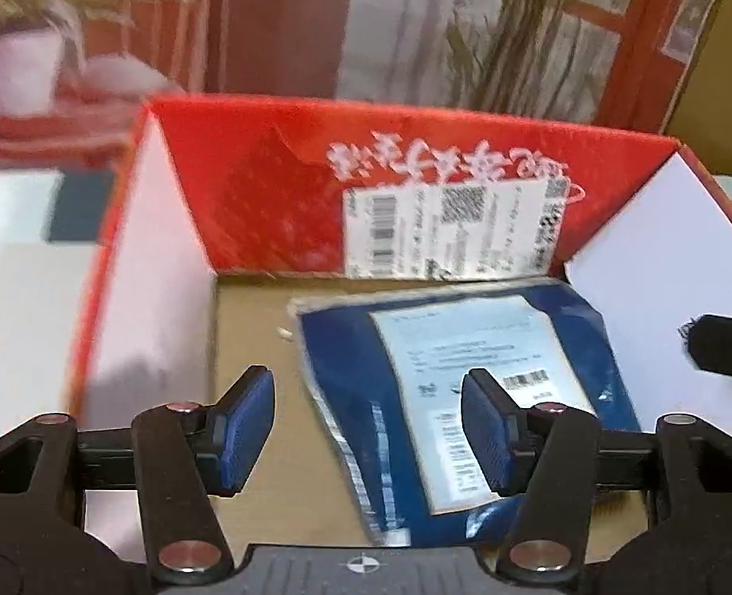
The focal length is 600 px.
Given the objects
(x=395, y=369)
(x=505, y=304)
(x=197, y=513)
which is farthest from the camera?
(x=505, y=304)

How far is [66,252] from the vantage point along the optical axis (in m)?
0.351

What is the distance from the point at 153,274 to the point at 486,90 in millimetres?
435

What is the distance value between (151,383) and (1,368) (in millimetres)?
141

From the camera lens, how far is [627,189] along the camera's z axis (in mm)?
333

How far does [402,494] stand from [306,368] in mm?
80

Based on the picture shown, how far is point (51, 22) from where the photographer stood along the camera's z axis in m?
0.422

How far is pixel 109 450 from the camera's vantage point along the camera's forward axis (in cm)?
9.4

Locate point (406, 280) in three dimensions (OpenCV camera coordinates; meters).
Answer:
(0.024, -0.010, 0.364)

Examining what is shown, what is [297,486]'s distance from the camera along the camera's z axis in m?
0.270

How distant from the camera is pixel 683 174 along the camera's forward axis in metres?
0.308

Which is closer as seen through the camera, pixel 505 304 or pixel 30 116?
pixel 505 304

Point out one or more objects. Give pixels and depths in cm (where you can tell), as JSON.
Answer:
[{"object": "red box", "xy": [440, 173], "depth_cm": 30.6}, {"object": "blue packet", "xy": [449, 395]}]

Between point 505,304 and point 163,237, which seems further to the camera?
point 505,304

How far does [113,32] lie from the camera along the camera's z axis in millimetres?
446

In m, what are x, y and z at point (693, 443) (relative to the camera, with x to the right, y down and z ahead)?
(0.054, 0.025, 0.086)

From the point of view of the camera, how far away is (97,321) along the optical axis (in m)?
0.174

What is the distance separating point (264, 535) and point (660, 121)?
612mm
